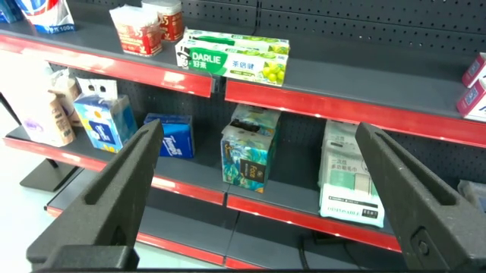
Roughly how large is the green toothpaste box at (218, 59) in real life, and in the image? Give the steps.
Physical size ≈ 21.7 cm
Edge pixels: (176, 52), (284, 70)
Apparent size = √((284 − 176)² + (70 − 52)²) = 109 px
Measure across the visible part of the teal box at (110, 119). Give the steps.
Physical size ≈ 15.8 cm
Edge pixels: (85, 128), (132, 113)
Apparent size = √((132 − 85)² + (128 − 113)²) = 49 px
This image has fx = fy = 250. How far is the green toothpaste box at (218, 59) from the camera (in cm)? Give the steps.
Depth = focal length × physical size ÷ apparent size = 250 × 21.7 ÷ 109 = 49.8 cm
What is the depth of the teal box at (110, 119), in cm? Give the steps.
Depth = focal length × physical size ÷ apparent size = 250 × 15.8 ÷ 49 = 80.6 cm
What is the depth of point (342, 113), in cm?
47.0
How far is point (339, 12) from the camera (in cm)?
63.6
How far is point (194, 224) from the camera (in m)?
1.084
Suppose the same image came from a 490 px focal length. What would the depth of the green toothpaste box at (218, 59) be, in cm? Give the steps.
Depth = focal length × physical size ÷ apparent size = 490 × 21.7 ÷ 109 = 97.6 cm
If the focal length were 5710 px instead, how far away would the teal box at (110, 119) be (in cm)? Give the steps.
Depth = focal length × physical size ÷ apparent size = 5710 × 15.8 ÷ 49 = 1841.2 cm
